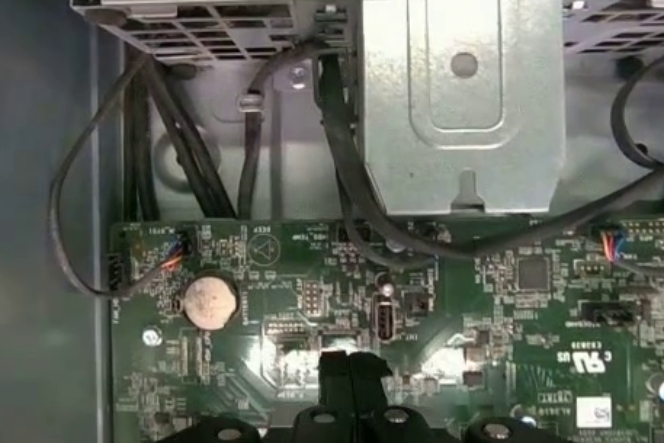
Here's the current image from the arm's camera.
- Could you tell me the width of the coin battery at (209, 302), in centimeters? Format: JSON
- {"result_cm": 1.9}
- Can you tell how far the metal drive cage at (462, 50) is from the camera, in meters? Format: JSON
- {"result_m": 0.138}
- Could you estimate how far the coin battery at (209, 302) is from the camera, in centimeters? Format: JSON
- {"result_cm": 21.5}
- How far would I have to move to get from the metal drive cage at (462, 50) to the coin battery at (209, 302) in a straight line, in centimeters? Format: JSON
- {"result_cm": 13.4}
